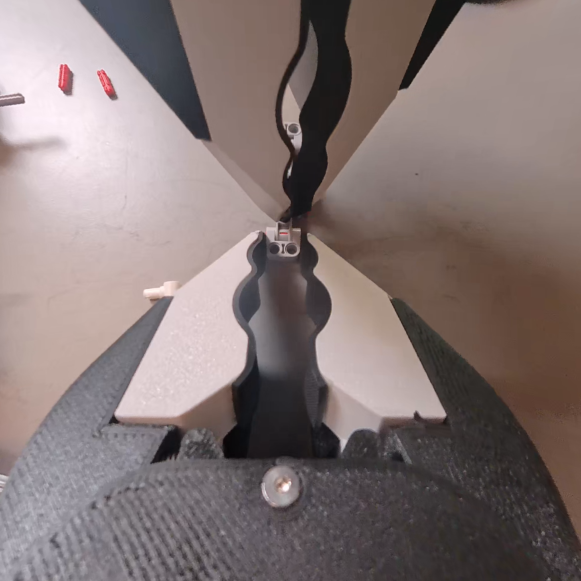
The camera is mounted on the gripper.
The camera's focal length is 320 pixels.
Pixel (334, 353) vs pixel (371, 168): is the first one nearer the camera? Return a boolean. -> true
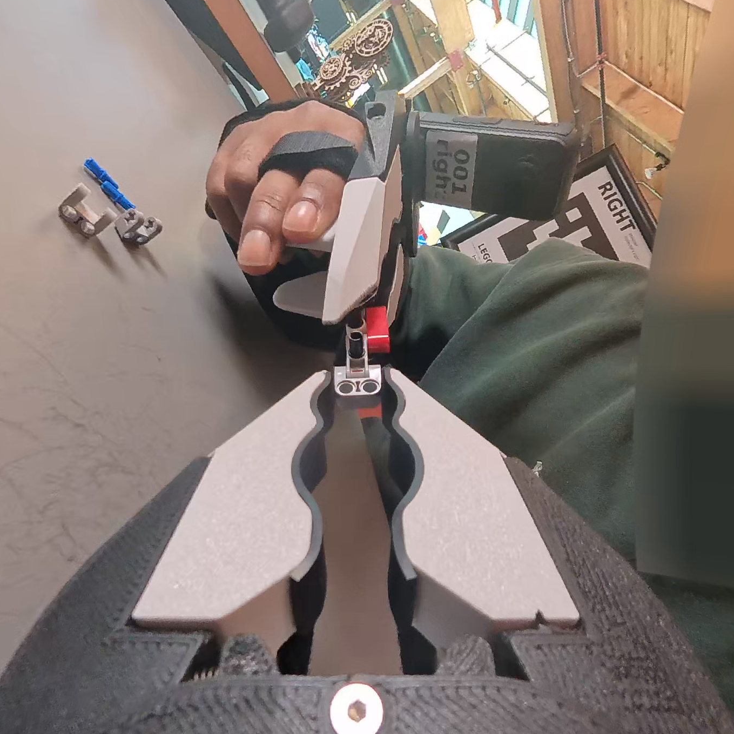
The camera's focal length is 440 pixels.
Pixel (535, 389) vs pixel (29, 284): is the first one nearer the camera? Return a boolean. -> false
